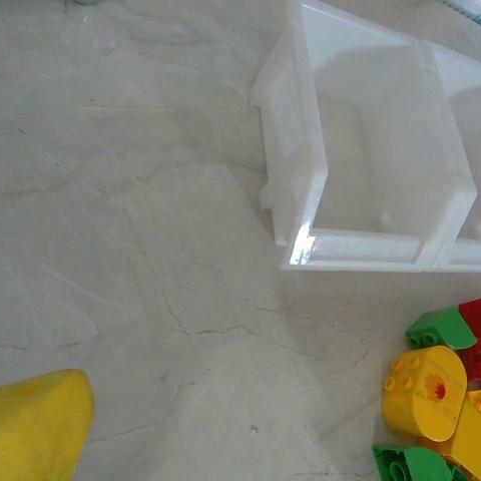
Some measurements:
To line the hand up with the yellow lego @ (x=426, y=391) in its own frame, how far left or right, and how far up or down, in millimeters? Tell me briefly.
It's 91 millimeters right and 126 millimeters down.
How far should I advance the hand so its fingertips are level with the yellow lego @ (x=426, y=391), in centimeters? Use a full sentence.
To be level with the yellow lego @ (x=426, y=391), the gripper must still advance 11.7 centimeters.
